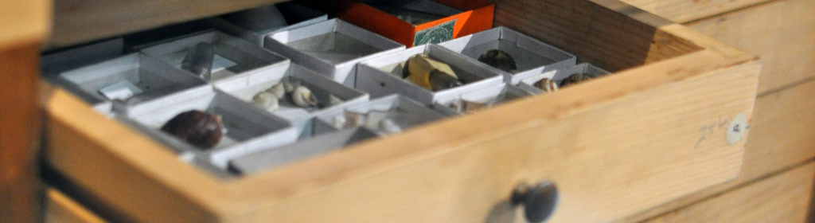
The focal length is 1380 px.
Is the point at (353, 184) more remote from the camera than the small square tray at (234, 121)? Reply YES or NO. NO
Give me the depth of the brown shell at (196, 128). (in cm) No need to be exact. 73 cm
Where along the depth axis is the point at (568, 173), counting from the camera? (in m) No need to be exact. 0.74 m
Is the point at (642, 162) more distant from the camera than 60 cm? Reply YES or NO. YES
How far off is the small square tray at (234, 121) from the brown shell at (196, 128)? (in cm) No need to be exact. 5 cm
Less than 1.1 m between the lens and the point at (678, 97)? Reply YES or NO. YES
